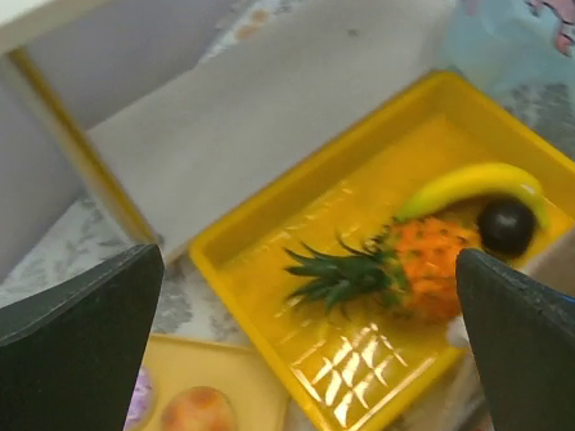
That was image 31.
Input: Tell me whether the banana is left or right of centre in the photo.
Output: Right.
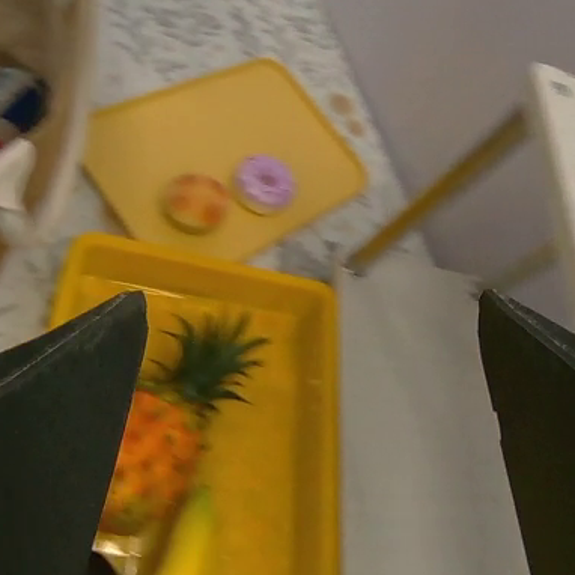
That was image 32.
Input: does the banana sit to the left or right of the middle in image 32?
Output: Left.
